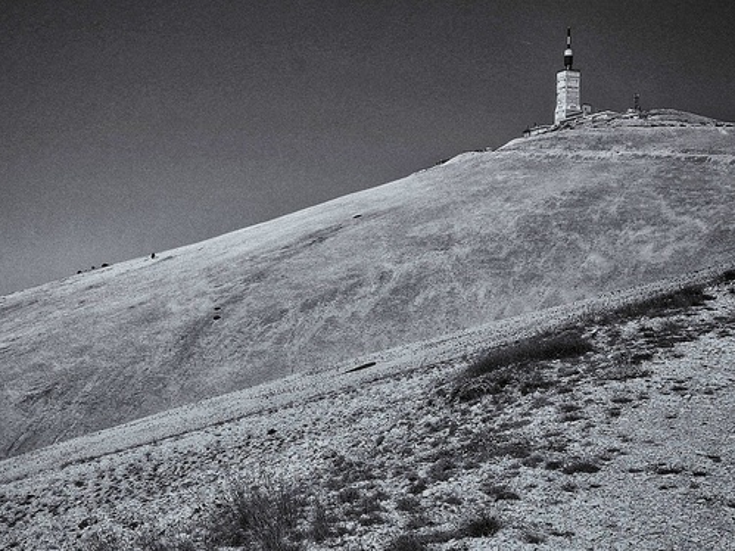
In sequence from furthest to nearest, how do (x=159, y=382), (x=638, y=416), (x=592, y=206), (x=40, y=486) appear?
(x=592, y=206) > (x=159, y=382) > (x=40, y=486) > (x=638, y=416)

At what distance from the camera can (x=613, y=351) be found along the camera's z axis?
58.2 ft

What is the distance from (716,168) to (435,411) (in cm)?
4276

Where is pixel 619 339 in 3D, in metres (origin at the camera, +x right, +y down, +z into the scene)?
(7.15, 1.83, 18.45)

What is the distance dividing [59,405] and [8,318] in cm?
1762

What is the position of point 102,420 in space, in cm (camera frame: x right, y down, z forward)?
(-1334, 731, 3188)

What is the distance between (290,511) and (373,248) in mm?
33083

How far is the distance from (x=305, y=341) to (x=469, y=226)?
16.8 metres

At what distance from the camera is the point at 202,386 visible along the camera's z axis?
110 feet

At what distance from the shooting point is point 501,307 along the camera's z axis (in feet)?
120

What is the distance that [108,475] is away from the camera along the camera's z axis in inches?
778

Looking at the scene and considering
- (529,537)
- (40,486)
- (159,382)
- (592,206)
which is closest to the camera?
(529,537)

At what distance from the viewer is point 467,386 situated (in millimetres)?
17883

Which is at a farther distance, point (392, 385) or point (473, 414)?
point (392, 385)

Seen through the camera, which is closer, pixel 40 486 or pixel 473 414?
pixel 473 414

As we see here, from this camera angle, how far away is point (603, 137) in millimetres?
63847

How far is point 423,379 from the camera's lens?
20806 millimetres

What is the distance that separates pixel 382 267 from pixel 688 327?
84.7ft

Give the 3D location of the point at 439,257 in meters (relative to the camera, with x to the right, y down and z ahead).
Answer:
(4.77, -1.21, 42.83)

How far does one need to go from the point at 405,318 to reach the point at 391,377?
1430 centimetres

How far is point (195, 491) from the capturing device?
16.7 metres

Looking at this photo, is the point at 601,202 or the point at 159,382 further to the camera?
the point at 601,202

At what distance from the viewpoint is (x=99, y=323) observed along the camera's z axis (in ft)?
137
